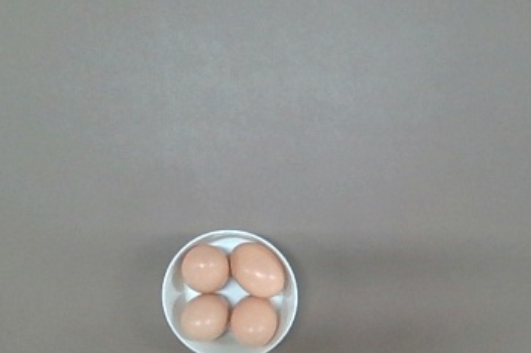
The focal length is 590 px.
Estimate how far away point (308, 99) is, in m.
0.536
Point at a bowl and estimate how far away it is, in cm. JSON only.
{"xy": [223, 349], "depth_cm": 53.8}
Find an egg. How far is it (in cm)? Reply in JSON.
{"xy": [257, 268], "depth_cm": 51.6}
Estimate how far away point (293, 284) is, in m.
0.525
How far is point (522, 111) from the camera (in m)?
0.537
